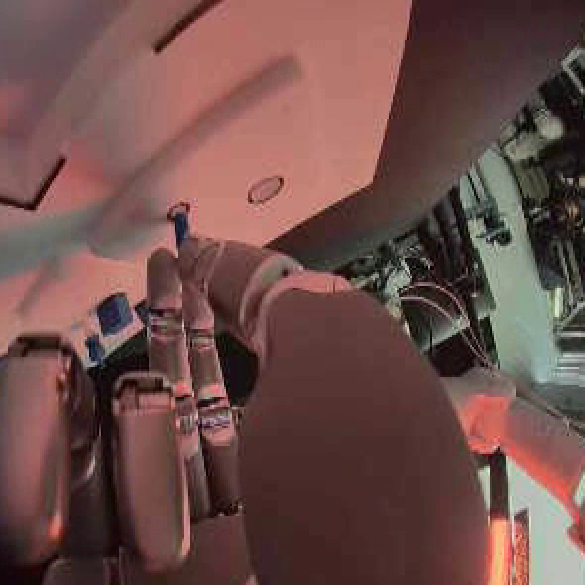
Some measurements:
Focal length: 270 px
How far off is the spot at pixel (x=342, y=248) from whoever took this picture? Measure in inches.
Close to 17.5 inches.
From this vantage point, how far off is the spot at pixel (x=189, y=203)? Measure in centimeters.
About 12.2 centimeters.
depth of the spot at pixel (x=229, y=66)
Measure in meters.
0.076 meters.
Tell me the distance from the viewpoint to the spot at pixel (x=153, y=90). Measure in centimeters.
It's roughly 6.7 centimeters from the lens.
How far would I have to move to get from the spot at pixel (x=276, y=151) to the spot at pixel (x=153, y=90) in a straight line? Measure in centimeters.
Around 7.0 centimeters, point to point.
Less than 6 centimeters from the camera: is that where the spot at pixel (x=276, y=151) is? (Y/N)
N.
